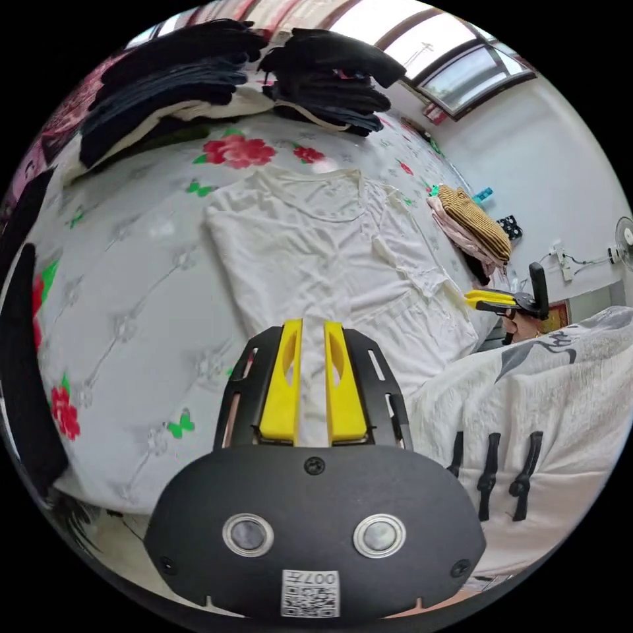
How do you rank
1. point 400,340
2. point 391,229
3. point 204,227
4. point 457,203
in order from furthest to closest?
point 457,203 → point 391,229 → point 400,340 → point 204,227

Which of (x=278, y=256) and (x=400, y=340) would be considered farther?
(x=400, y=340)

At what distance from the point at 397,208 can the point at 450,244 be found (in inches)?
10.47

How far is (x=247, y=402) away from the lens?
69 mm

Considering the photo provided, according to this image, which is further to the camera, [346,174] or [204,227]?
[346,174]

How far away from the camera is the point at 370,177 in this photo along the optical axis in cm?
36.2

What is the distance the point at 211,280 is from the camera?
0.184 m

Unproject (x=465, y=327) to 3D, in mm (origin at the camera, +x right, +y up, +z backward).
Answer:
(369, -12, -383)

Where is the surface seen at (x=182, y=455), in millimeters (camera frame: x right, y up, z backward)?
(-141, -137, -130)

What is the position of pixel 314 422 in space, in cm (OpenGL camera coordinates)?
(-0.5, -11.7, -19.9)

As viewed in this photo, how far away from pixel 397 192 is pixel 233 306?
471mm

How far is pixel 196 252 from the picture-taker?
0.181 meters

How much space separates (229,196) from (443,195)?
681 mm

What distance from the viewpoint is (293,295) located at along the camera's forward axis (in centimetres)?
21.8

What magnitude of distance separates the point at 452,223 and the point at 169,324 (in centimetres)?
72.6

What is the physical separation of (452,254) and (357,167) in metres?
0.373

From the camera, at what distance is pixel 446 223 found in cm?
46.4

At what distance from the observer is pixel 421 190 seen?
492mm

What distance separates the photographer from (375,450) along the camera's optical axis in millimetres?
50

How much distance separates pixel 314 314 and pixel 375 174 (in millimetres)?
431

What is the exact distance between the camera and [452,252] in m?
0.463

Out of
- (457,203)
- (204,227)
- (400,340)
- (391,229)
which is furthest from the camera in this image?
(457,203)

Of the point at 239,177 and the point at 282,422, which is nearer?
the point at 282,422
